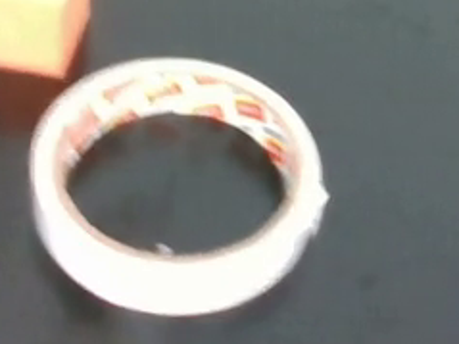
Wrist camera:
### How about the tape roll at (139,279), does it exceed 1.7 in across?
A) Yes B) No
A)

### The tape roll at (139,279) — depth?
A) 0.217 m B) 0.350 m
B)

